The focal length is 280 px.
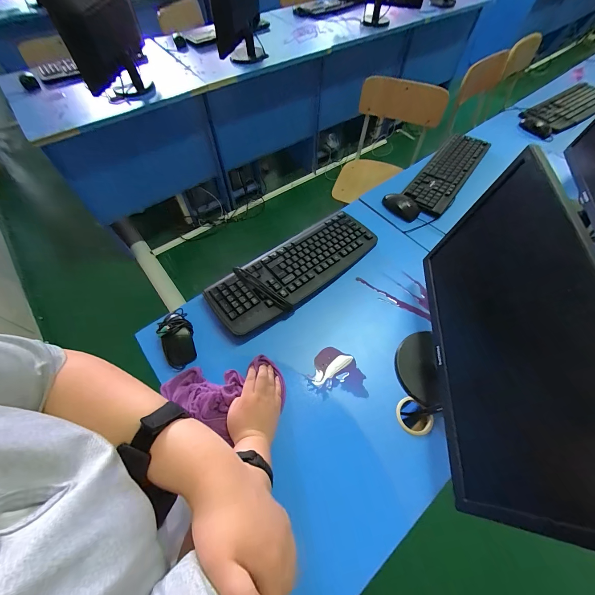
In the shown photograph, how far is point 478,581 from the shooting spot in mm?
1483

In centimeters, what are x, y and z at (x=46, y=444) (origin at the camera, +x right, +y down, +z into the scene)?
(-19.0, 11.1, 20.9)

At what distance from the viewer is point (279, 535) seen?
0.242 metres

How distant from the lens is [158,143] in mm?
1218

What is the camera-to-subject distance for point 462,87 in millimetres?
1297

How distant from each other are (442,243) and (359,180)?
2.989 ft

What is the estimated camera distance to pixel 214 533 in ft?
0.732

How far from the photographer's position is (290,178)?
1873 mm

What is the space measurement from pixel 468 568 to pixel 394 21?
9.953 ft

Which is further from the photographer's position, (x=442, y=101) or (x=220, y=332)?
(x=442, y=101)

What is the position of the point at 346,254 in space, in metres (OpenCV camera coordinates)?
(0.124, -0.108, 0.696)

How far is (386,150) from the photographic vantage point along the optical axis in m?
2.428

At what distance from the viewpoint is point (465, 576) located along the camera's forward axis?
152.7 centimetres

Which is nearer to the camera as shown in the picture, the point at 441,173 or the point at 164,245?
the point at 441,173

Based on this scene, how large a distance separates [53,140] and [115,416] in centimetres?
133.8

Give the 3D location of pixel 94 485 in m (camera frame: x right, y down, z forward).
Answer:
(-0.148, 0.137, 0.200)

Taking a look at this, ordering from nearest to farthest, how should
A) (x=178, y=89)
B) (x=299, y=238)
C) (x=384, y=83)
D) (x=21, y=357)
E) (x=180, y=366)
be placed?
(x=21, y=357)
(x=180, y=366)
(x=299, y=238)
(x=384, y=83)
(x=178, y=89)

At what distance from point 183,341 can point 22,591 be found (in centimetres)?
46.3

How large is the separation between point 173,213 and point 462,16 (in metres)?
2.202

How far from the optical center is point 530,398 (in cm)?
38.7

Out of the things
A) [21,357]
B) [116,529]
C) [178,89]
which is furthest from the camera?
[178,89]

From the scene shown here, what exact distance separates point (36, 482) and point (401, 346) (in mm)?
573

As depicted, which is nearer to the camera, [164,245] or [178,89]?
[178,89]
